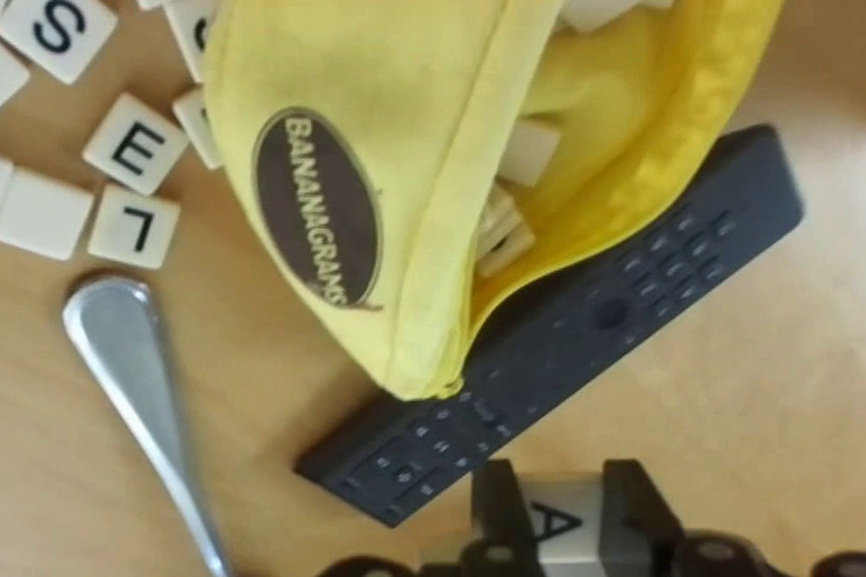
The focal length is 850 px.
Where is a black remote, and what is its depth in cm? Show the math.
Location: (593, 310)
Edges: (341, 497), (785, 163)
Apparent size = √((785 − 341)² + (497 − 163)²) = 556 px
Actual size ≈ 16.9 cm
Depth = focal length × actual size ÷ apparent size = 850 × 16.9 ÷ 556 = 25.8 cm
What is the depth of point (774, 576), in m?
0.13
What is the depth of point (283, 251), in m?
0.21
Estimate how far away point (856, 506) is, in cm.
44.3
